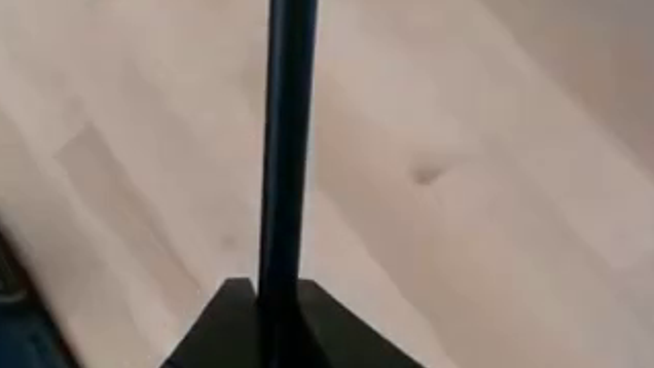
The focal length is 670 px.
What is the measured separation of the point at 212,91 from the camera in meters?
0.429

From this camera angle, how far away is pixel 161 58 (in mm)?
439

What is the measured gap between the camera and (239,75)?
0.429m

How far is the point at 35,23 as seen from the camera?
0.457m

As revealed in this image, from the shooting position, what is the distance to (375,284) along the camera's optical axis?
1.299 ft

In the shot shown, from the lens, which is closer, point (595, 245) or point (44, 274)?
point (595, 245)

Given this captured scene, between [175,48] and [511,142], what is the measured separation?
0.217m

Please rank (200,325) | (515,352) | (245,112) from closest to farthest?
(200,325), (515,352), (245,112)

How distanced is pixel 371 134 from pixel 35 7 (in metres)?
0.261

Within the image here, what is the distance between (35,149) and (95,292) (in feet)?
0.367

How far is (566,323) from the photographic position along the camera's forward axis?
380mm

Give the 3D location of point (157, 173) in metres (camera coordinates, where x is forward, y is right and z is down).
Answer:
(0.426, -0.111, -0.007)

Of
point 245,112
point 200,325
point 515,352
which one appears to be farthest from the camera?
point 245,112

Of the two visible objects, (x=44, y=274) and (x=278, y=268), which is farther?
(x=44, y=274)

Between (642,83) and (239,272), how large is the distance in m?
0.248

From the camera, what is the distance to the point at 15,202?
43.8 centimetres

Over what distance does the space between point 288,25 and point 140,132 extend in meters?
0.376

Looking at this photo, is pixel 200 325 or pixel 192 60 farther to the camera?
pixel 192 60

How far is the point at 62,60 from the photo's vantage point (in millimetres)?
450

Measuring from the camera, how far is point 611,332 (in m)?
0.376

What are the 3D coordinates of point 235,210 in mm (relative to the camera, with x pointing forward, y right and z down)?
(414, -58, 17)

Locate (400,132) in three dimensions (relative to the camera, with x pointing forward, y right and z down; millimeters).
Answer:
(409, 41, -30)

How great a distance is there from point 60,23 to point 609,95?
0.353 m
